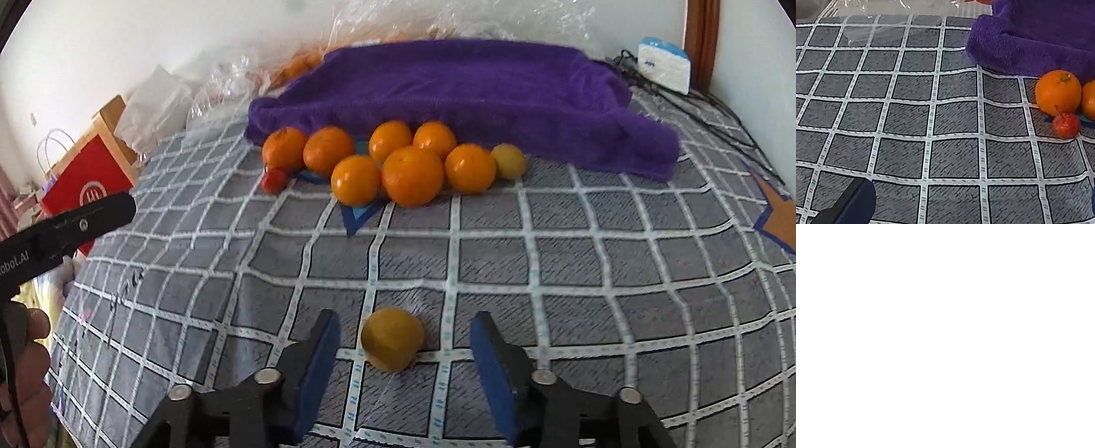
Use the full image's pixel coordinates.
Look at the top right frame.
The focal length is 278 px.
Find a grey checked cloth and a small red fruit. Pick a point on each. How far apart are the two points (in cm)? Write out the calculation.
Grey checked cloth: at (944, 151), depth ≈ 20.9 cm
Small red fruit: at (1066, 125), depth ≈ 21.7 cm
Difference across the image ≈ 9.9 cm
Depth difference = 21.7 - 20.9 = 0.8 cm
Straight-line distance = sqrt(difference across the image^2 + depth difference^2) = sqrt(9.9^2 + 0.8^2) = 9.9 cm
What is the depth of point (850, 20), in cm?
31.1
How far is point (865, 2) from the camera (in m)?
0.323
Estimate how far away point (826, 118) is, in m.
0.219
